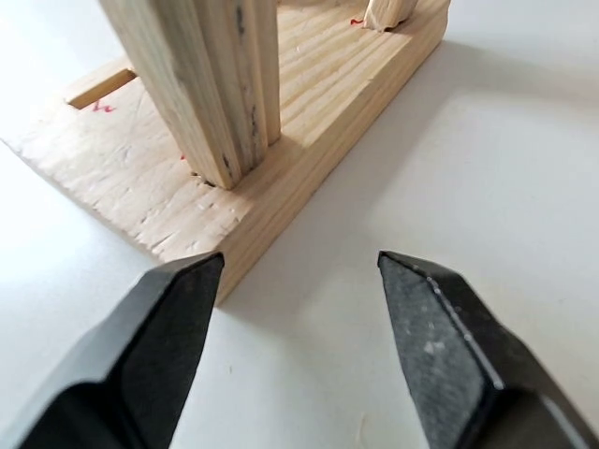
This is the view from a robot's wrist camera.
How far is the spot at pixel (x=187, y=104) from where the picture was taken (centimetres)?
Approximately 8.3 centimetres

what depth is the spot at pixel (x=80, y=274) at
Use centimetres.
Approximately 12.6 centimetres

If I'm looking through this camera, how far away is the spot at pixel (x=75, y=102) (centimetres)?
Approximately 15.4 centimetres

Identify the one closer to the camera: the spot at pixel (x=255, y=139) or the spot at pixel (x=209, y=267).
The spot at pixel (x=209, y=267)

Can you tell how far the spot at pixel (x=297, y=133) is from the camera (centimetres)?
Approximately 12.9 centimetres

